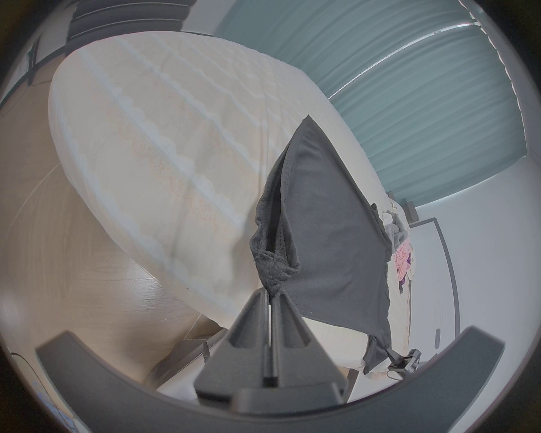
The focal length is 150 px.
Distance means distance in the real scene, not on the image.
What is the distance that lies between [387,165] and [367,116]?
23.68 inches

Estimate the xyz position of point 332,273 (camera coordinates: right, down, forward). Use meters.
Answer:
(0.102, 0.093, 0.219)

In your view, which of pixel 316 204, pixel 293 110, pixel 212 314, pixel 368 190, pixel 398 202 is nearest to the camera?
pixel 212 314

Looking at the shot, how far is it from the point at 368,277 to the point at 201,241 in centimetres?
39.2

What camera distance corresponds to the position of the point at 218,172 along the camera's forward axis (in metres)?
0.150

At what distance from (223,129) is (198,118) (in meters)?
0.035

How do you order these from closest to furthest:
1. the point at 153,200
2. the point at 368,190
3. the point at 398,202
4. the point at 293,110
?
the point at 153,200, the point at 293,110, the point at 368,190, the point at 398,202

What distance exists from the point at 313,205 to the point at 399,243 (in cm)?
67.9

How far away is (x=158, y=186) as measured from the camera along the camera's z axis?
0.108m

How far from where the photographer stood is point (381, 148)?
1252 millimetres

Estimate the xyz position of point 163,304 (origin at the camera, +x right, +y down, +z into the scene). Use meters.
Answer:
(-0.346, 0.285, 0.362)

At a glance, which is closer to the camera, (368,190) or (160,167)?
(160,167)

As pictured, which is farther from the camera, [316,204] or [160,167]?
[316,204]

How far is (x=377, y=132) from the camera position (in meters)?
1.163

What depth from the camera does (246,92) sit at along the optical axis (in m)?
0.234

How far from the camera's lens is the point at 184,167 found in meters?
0.127

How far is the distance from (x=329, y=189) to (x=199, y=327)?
0.590 m

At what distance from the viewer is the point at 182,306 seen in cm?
40.0

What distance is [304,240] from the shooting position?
20.1cm

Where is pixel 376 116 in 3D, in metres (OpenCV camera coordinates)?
(1.053, -0.990, 1.064)

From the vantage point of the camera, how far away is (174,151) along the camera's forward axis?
12.3 cm

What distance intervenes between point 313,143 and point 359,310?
0.387m

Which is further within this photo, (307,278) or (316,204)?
(316,204)
